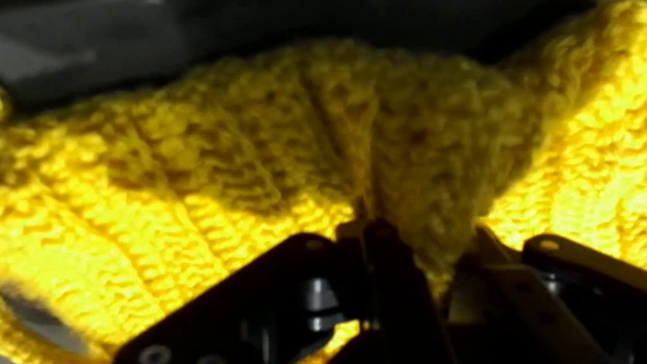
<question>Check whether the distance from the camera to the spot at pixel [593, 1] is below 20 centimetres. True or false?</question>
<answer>True</answer>
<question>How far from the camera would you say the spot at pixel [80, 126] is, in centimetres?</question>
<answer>Approx. 12.5 centimetres</answer>
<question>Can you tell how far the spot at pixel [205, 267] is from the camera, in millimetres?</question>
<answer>Approx. 153 millimetres</answer>
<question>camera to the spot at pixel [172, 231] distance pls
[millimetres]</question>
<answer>Approx. 144 millimetres</answer>
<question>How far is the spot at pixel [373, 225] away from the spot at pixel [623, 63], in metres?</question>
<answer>Approx. 0.078 metres</answer>
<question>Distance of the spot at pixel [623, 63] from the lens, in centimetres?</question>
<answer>Approx. 12.9 centimetres</answer>
